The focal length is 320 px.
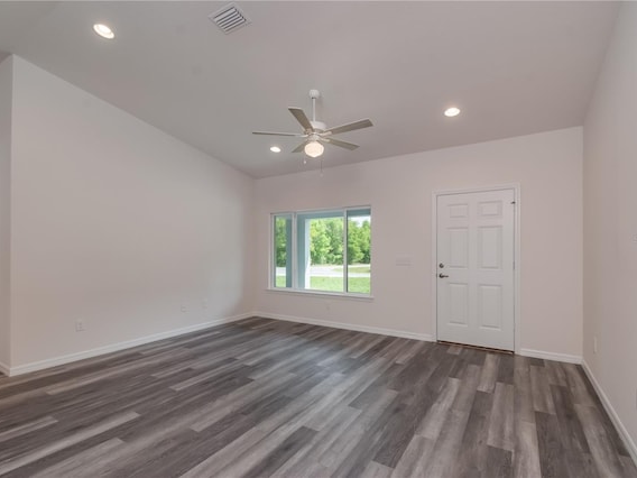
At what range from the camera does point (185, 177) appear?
515 cm

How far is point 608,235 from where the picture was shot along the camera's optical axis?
8.91 ft

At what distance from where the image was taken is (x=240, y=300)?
6.19 meters

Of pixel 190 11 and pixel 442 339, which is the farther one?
pixel 442 339

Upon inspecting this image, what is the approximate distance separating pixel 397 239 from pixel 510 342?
2.00 m

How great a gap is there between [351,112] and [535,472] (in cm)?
359

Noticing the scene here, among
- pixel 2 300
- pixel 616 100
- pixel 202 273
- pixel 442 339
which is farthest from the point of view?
pixel 202 273

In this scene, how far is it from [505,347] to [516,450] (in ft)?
7.51

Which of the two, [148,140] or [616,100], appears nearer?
[616,100]

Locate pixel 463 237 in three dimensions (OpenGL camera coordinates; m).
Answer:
(2.03, 0.02, -4.47)

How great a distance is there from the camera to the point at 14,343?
3.40m

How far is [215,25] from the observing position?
2.75m

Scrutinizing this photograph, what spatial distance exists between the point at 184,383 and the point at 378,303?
301 cm

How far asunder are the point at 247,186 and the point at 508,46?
4779mm

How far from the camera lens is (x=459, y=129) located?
13.3 feet

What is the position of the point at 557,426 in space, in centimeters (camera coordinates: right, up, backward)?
(181, -142, -243)

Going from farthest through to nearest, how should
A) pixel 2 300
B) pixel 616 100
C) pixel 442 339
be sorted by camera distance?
pixel 442 339 → pixel 2 300 → pixel 616 100

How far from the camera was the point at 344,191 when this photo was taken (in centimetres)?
548

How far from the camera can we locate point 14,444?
220 centimetres

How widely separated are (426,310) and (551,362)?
59.8 inches

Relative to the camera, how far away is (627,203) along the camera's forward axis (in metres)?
2.25

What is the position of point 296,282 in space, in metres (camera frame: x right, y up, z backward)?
(-0.43, -0.84, -6.23)

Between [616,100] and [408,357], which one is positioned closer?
[616,100]
